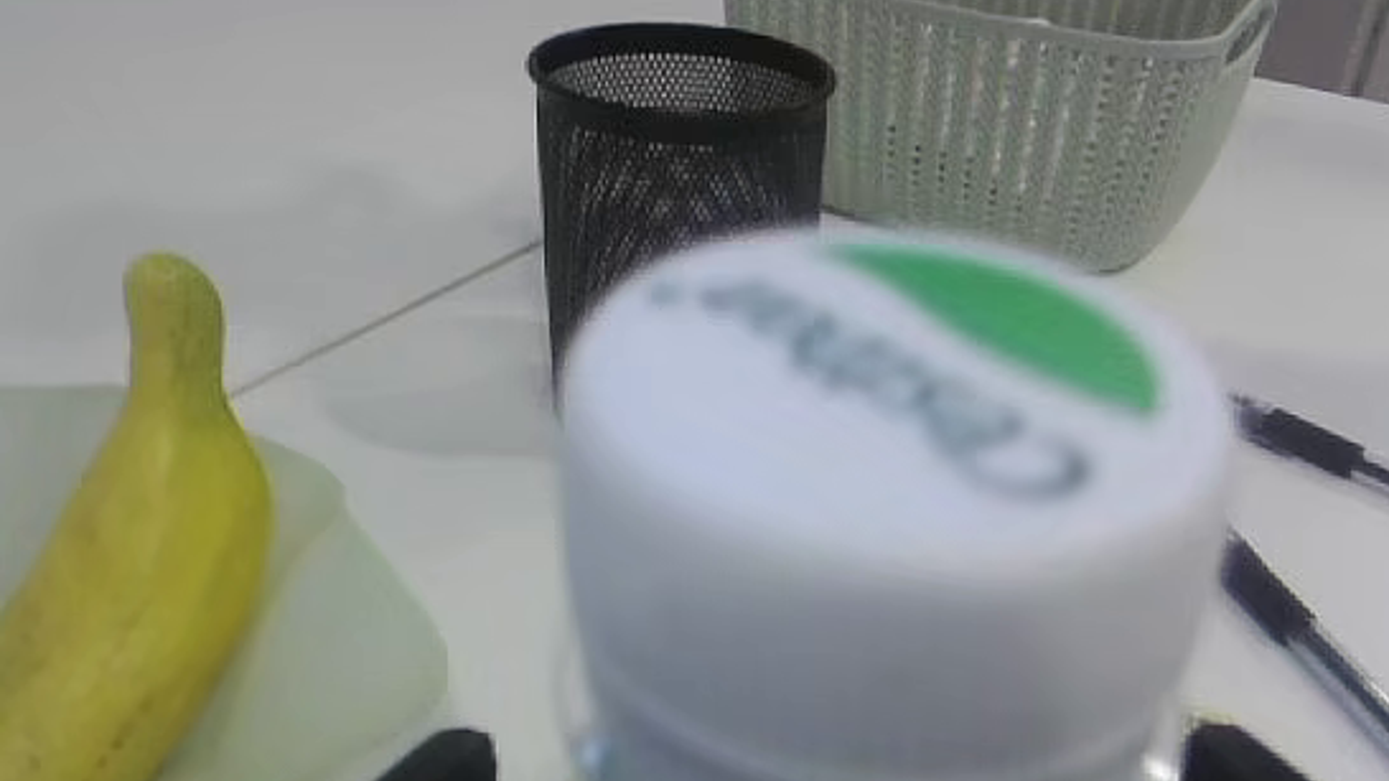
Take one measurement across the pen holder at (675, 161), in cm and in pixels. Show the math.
Real size ≈ 7.6 cm
Edge pixels: (543, 208), (820, 186)
Size in the image = √((820 − 543)² + (208 − 186)²) = 278 px
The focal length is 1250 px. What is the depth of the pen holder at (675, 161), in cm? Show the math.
Distance from the camera = focal length × real size ÷ size in the image = 1250 × 7.6 ÷ 278 = 34.2 cm
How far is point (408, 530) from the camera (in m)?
0.34
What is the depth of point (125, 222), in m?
0.47
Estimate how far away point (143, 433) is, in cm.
23.7
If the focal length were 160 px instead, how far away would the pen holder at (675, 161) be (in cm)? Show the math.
Distance from the camera = focal length × real size ÷ size in the image = 160 × 7.6 ÷ 278 = 4.4 cm
